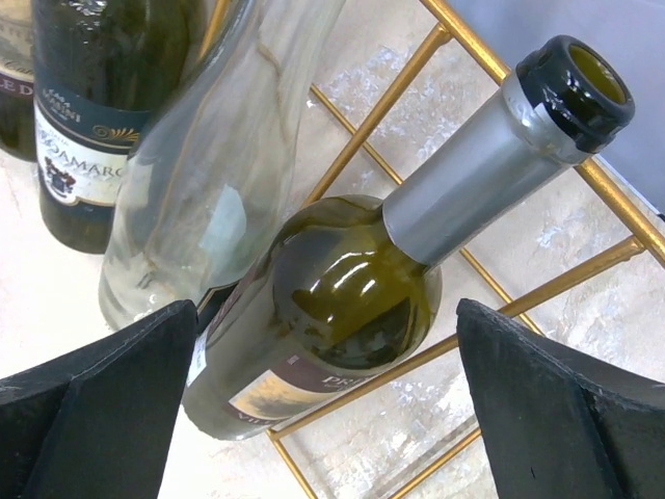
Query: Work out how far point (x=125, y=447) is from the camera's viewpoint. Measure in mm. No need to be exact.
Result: 96mm
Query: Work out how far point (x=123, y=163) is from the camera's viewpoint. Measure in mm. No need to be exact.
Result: 246mm
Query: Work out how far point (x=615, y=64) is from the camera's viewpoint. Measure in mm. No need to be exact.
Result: 295mm
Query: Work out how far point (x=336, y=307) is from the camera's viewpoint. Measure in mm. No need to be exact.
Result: 157mm
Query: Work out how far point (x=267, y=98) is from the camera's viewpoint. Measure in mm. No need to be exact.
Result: 167mm
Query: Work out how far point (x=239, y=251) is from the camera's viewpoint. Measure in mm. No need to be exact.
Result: 217mm
